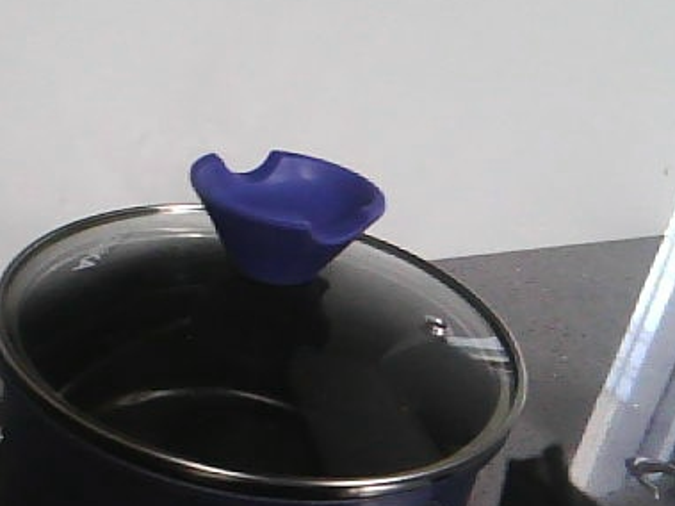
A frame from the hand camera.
Edge to edge, how wide is the blue lid knob at (248, 204)?
Options: 3.4 cm | 4.8 cm
-> 4.8 cm
how far away is the blue lid knob at (248, 204) from the camera in this shot
Options: 44.1 cm | 73.7 cm | 26.3 cm
-> 26.3 cm
